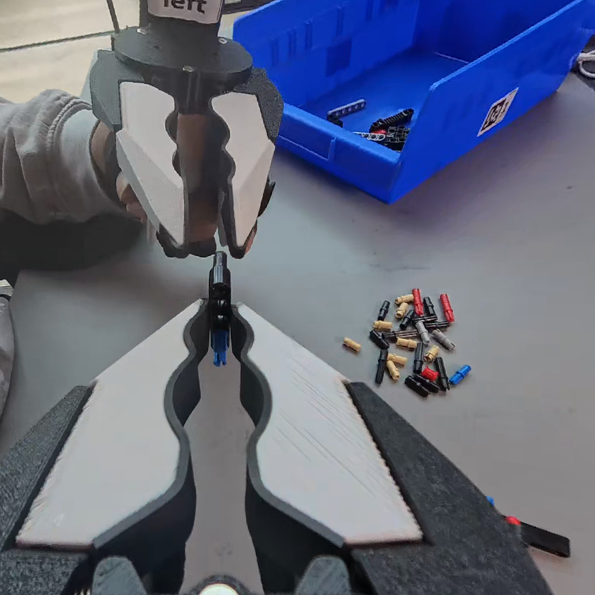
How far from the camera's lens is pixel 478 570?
61 mm

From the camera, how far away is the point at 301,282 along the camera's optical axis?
330 mm

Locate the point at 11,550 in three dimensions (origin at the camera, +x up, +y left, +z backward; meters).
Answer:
(-0.038, 0.043, -0.050)

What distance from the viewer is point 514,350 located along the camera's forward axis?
0.966 feet

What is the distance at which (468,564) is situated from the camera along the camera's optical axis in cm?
6.2

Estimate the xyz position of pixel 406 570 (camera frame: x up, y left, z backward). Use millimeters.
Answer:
(-40, -15, -59)

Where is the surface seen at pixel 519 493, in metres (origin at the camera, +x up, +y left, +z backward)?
(-0.107, -0.114, -0.232)

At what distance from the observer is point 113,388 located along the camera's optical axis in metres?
0.086

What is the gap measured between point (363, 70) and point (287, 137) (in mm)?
203

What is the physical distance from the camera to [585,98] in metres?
0.506

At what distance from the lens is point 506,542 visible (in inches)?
2.61

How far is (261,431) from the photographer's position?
0.086 metres

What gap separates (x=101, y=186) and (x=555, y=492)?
344mm

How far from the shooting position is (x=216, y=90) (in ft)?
0.722
